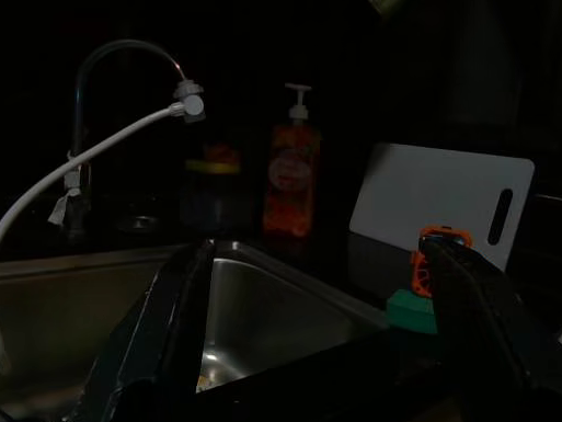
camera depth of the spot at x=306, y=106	85 cm
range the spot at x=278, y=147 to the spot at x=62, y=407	52 cm
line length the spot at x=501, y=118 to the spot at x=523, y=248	22 cm
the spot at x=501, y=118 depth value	73 cm
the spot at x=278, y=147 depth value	79 cm
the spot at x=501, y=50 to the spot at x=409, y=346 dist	56 cm
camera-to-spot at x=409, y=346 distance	45 cm
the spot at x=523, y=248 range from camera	68 cm
